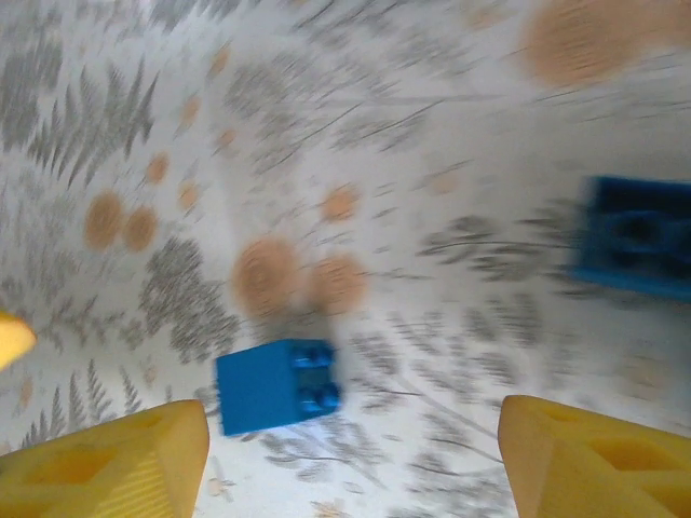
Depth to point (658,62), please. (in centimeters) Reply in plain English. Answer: The depth is 15.0 cm.
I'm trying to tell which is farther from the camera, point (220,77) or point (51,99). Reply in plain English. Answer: My answer is point (51,99).
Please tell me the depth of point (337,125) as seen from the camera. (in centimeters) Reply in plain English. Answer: It's about 20.9 cm away.
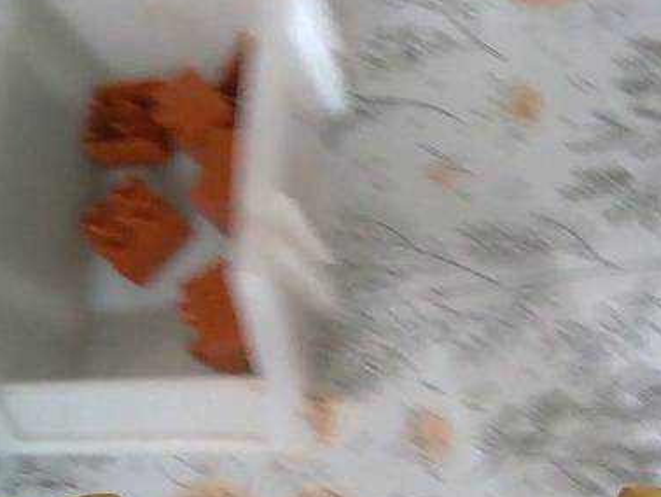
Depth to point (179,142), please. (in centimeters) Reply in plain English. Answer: The depth is 27.1 cm.
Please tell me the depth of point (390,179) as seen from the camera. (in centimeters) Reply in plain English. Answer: It's about 27.1 cm away.
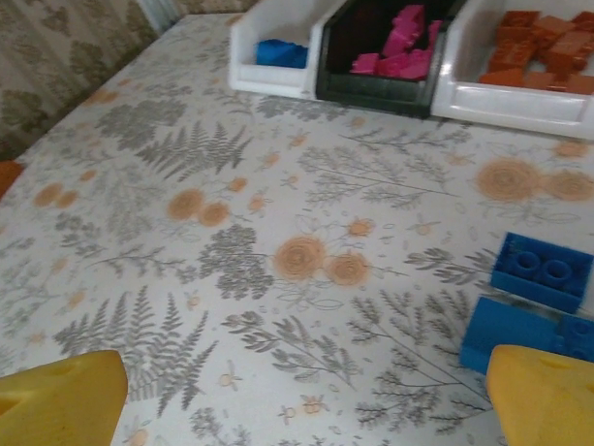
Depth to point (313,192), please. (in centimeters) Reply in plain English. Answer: The depth is 34.2 cm.
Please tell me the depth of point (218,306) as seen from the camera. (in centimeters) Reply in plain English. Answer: It's about 29.6 cm away.
